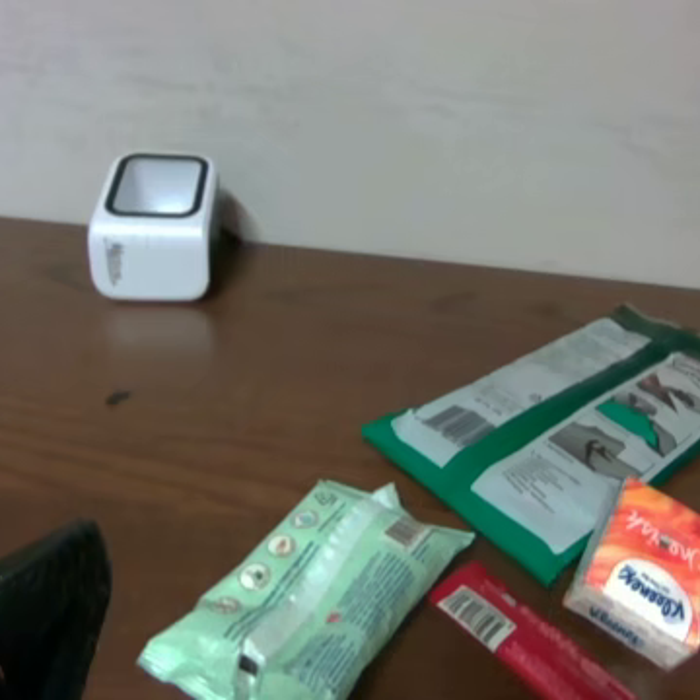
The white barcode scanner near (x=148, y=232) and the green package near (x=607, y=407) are 35.6 centimeters apart.
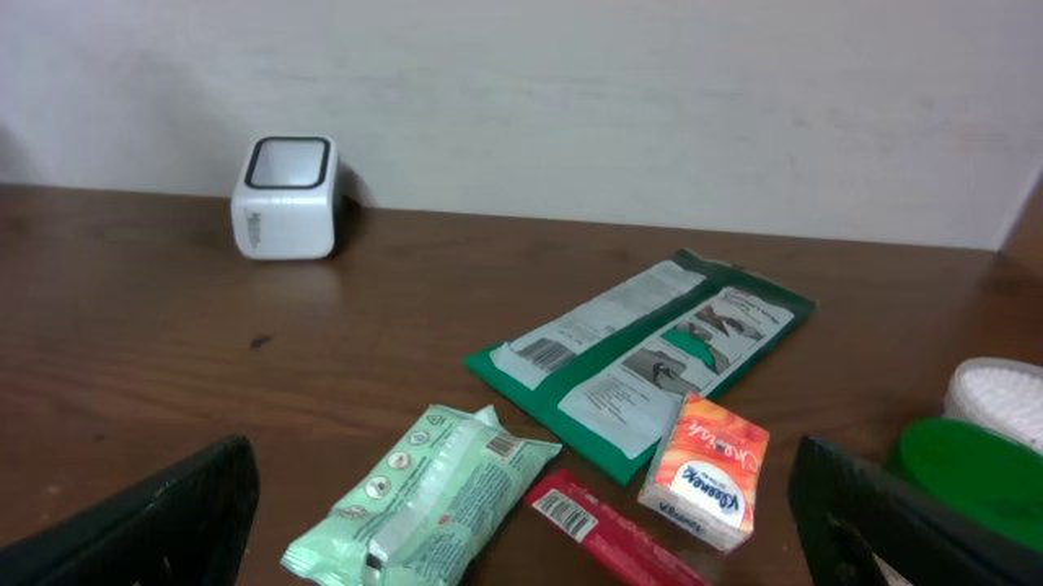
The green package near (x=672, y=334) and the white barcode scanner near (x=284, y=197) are 35.7 centimeters apart.
